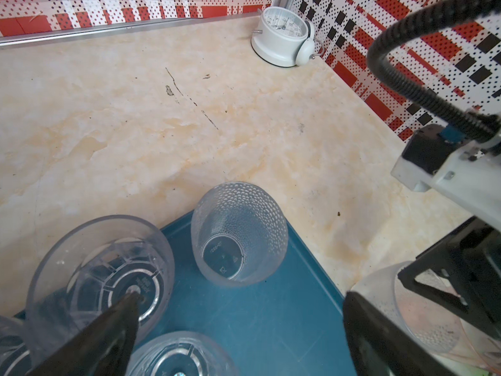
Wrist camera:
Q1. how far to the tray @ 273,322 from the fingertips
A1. Approximately 17.3 centimetres

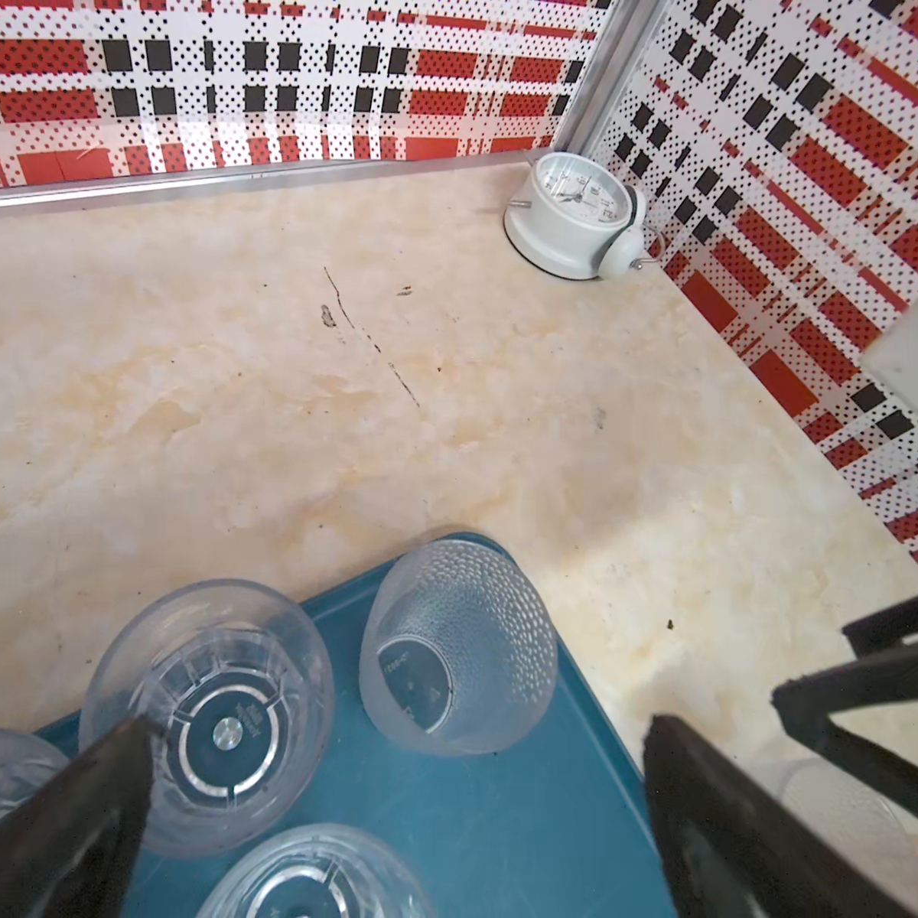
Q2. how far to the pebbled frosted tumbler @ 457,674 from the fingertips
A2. Approximately 20.8 centimetres

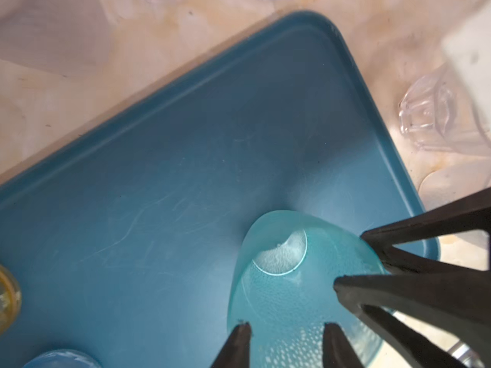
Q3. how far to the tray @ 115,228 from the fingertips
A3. Approximately 17.8 centimetres

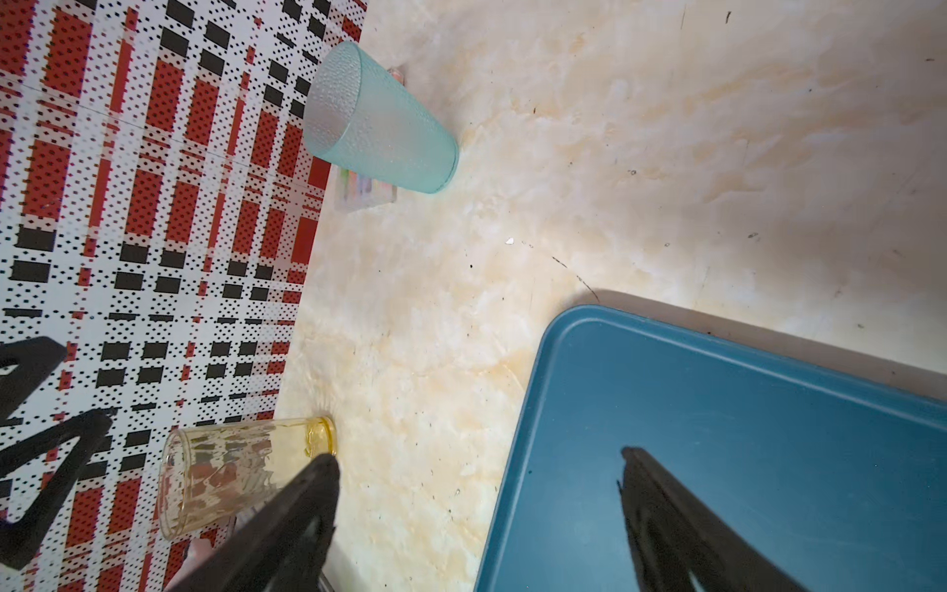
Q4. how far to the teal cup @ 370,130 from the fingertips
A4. Approximately 22.7 centimetres

